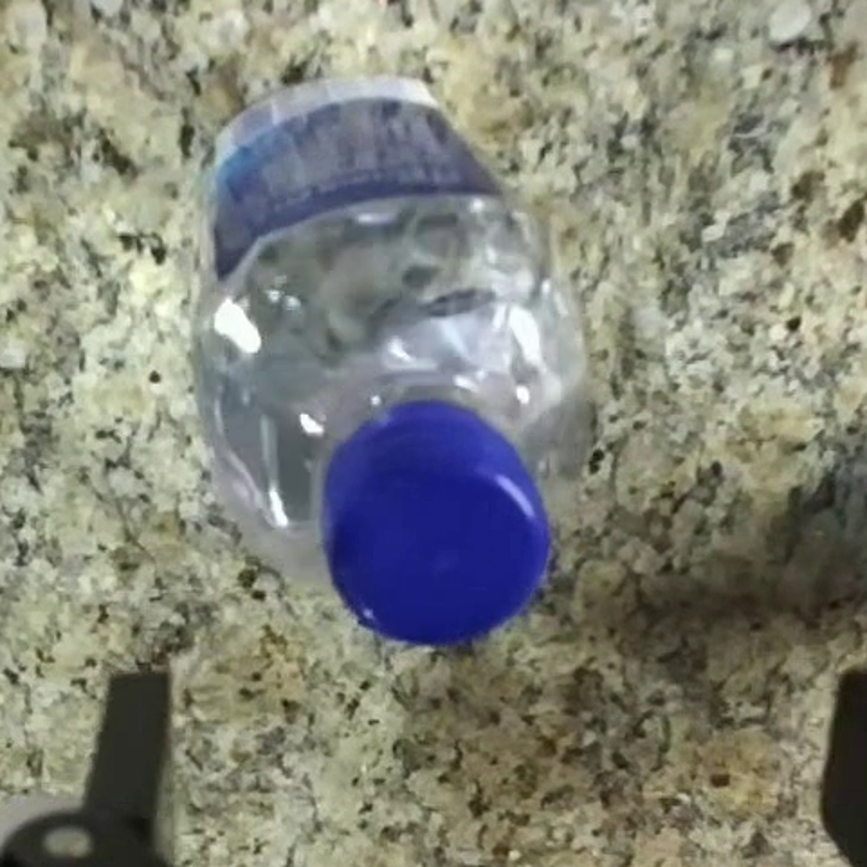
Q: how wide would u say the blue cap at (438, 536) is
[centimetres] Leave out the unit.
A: 3
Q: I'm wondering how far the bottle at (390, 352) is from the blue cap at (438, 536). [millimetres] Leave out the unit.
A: 37
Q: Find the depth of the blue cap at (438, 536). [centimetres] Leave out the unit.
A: 18
